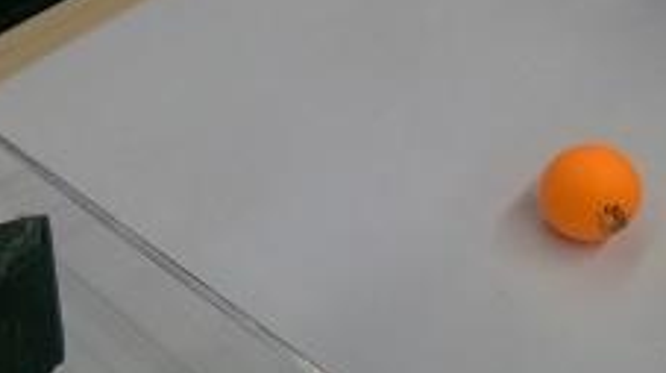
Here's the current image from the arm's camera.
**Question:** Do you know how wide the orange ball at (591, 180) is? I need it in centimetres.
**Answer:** 3.9 centimetres

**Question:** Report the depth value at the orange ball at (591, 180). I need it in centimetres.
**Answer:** 25.7 centimetres

